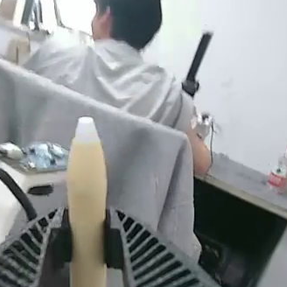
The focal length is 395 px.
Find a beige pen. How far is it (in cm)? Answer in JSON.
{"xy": [86, 178], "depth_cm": 12.0}
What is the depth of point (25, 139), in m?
0.736
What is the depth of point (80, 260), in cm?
12.8
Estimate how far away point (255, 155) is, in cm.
175.8
